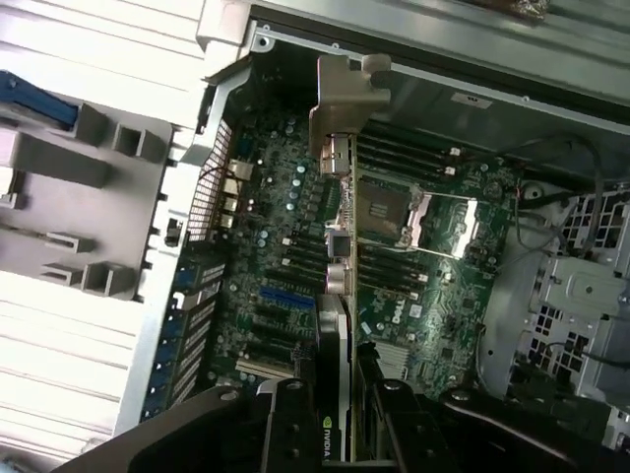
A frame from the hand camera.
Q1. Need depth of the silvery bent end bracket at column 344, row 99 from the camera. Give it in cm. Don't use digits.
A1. Thirteen centimetres

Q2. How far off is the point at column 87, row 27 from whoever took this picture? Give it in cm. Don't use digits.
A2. Forty-four centimetres

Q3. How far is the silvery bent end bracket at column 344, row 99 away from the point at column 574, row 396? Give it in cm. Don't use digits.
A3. Thirty-six centimetres

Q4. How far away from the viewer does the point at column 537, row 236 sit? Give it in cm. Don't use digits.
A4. Forty-three centimetres

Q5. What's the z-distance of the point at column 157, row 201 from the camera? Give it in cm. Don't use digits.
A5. Forty-four centimetres

